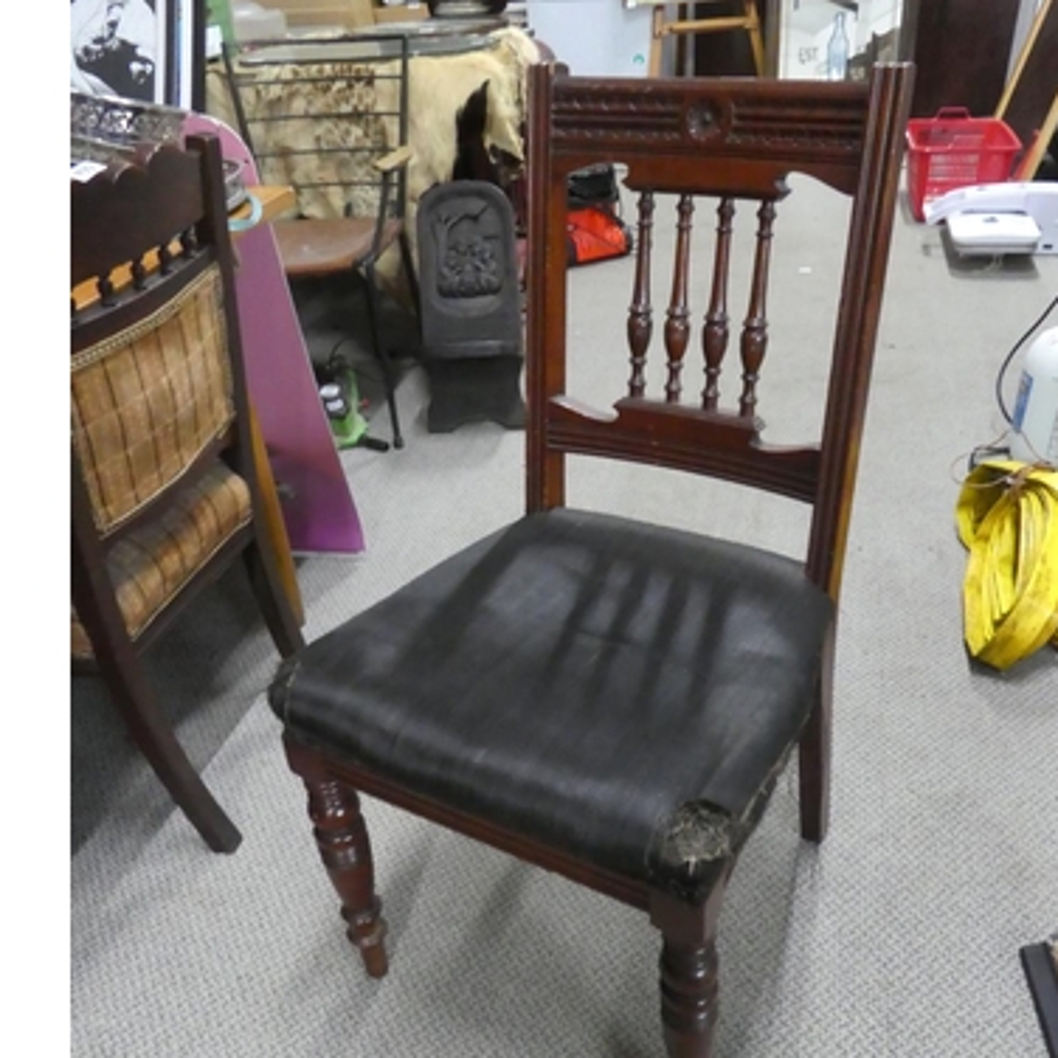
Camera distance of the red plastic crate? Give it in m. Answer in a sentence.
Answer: The distance between the lens and the red plastic crate is 3.90 m.
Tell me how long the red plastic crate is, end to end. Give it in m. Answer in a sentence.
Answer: Based on the photo, the length of the red plastic crate is estimated at 0.37 m.
